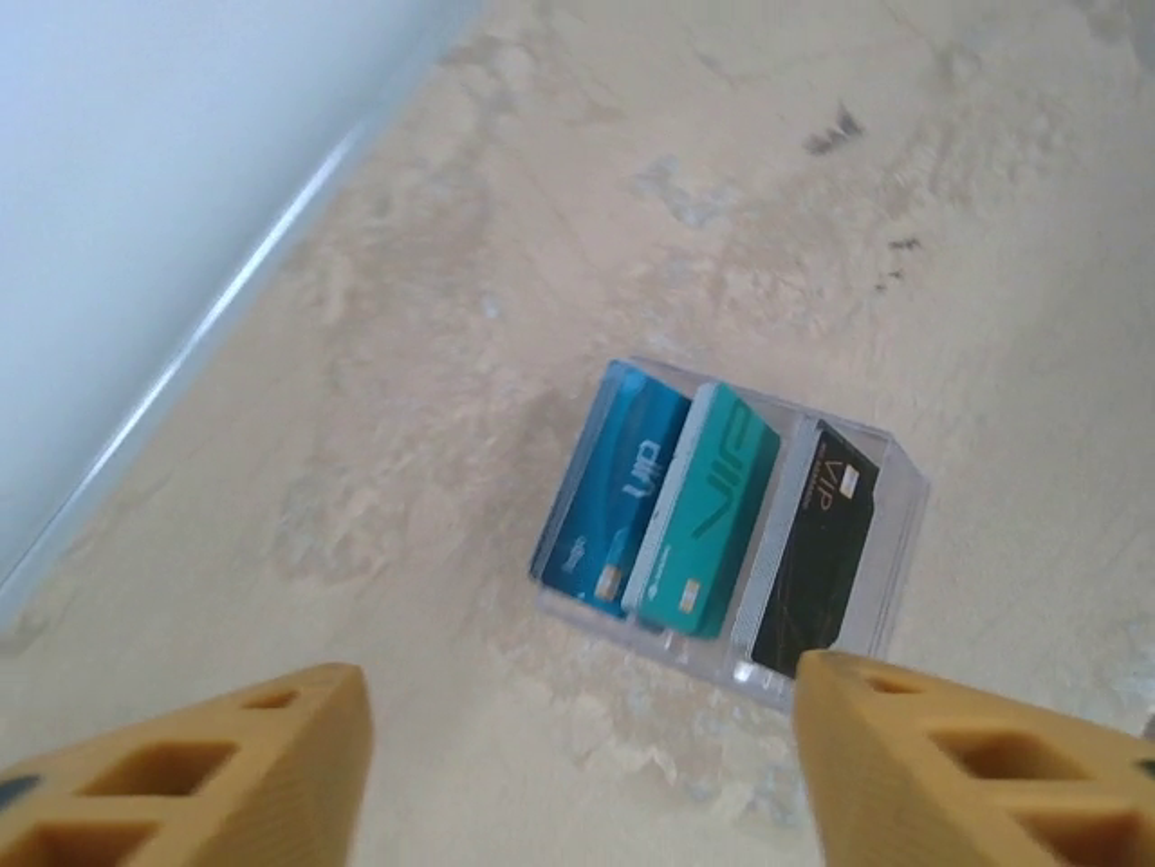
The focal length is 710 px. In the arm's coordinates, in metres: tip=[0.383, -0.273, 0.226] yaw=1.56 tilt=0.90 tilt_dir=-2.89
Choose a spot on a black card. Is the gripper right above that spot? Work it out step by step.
Black card: at (814, 542)
Spot straight below the gripper: (736, 716)
Offset right in the image ≈ 0.036 m
Offset up in the image ≈ 0.056 m
Image right, in the arm's axes = (cos(yaw), sin(yaw)) = (cos(1.56), sin(1.56)) = (0.011, 1.000)
Image up, in the arm's axes = (-sin(yaw), cos(yaw)) = (-1.000, 0.011)
Move = offset right · image right + offset up · image up = 0.036 · (0.011, 1.000) + 0.056 · (-1.000, 0.011) = (-0.056, 0.037) m
New position = tip + move = (0.383, -0.273) + (-0.056, 0.037) = (0.327, -0.236) m
Distance to move = √((-0.056)² + 0.037²) = 0.067 m
Lined up (within 0.02 m)? 0.067 ≥ 0.02, so no
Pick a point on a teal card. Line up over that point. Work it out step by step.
Teal card: at (708, 515)
Spot straight below the gripper: (736, 716)
Offset right in the image ≈ 0.000 m
Offset up in the image ≈ 0.067 m
Image right, in the arm's axes = (cos(yaw), sin(yaw)) = (cos(1.56), sin(1.56)) = (0.011, 1.000)
Image up, in the arm's axes = (-sin(yaw), cos(yaw)) = (-1.000, 0.011)
Move = offset right · image right + offset up · image up = 0.000 · (0.011, 1.000) + 0.067 · (-1.000, 0.011) = (-0.067, 0.001) m
New position = tip + move = (0.383, -0.273) + (-0.067, 0.001) = (0.316, -0.272) m
Distance to move = √((-0.067)² + 0.001²) = 0.067 m
Lined up to begin with (within 0.02 m)? 0.067 ≥ 0.02, so no
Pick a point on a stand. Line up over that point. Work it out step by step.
Stand: at (901, 524)
Spot straight below the gripper: (736, 716)
Offset right in the image ≈ 0.070 m
Offset up in the image ≈ 0.071 m
Image right, in the arm's axes = (cos(yaw), sin(yaw)) = (cos(1.56), sin(1.56)) = (0.011, 1.000)
Image up, in the arm's axes = (-sin(yaw), cos(yaw)) = (-1.000, 0.011)
Move = offset right · image right + offset up · image up = 0.070 · (0.011, 1.000) + 0.071 · (-1.000, 0.011) = (-0.070, 0.071) m
New position = tip + move = (0.383, -0.273) + (-0.070, 0.071) = (0.313, -0.202) m
Distance to move = √((-0.070)² + 0.071²) = 0.100 m
Lined up to begin with (within 0.02 m)? 0.100 ≥ 0.02, so no
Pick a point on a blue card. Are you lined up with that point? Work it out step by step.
Blue card: at (612, 484)
Spot straight below the gripper: (736, 716)
Offset right in the image ≈ -0.032 m
Offset up in the image ≈ 0.077 m
Image right, in the arm's axes = (cos(yaw), sin(yaw)) = (cos(1.56), sin(1.56)) = (0.011, 1.000)
Image up, in the arm's axes = (-sin(yaw), cos(yaw)) = (-1.000, 0.011)
Move = offset right · image right + offset up · image up = -0.032 · (0.011, 1.000) + 0.077 · (-1.000, 0.011) = (-0.077, -0.031) m
New position = tip + move = (0.383, -0.273) + (-0.077, -0.031) = (0.306, -0.304) m
Distance to move = √((-0.077)² + (-0.031)²) = 0.083 m
Lined up (within 0.02 m)? 0.083 ≥ 0.02, so no
